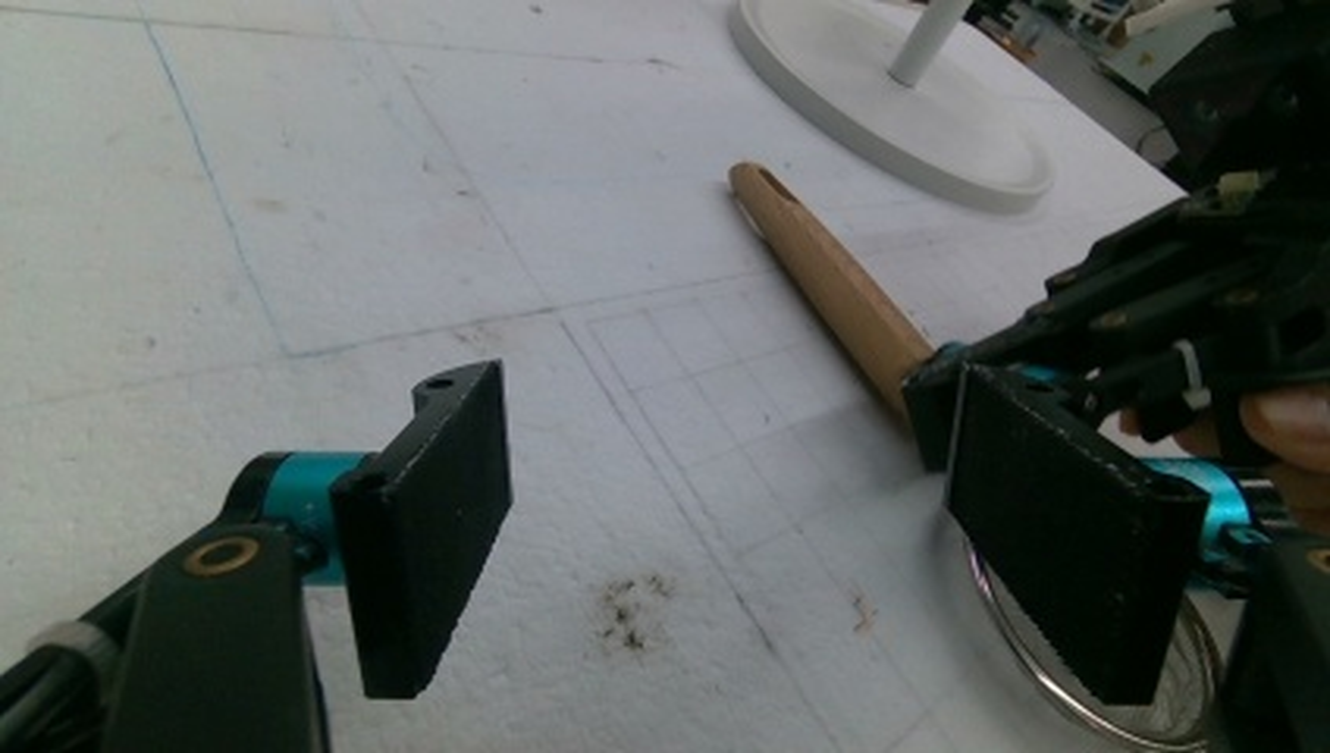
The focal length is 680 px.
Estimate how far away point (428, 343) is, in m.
0.157
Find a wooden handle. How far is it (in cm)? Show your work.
Location: (889, 349)
Endpoints: (811, 297), (856, 263)
Span in the image = √((856 − 811)² + (297 − 263)²) = 56 px
Real span ≈ 1.8 cm
Depth = focal length × real span / span in the image = 680 × 1.8 / 56 = 21.9 cm
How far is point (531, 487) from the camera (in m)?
0.144
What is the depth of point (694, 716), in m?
0.126
